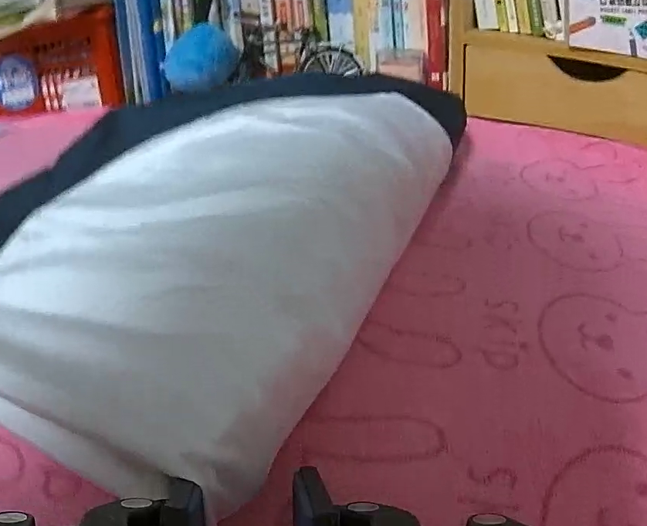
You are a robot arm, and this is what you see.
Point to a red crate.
<35, 68>

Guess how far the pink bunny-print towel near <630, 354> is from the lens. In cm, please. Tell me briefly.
Somewhere near 22.0cm.

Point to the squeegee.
I don't see the squeegee anywhere in the frame.

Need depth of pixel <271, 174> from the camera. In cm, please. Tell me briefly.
Depth: 25.6cm.

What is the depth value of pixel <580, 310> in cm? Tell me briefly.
24.9cm or so.

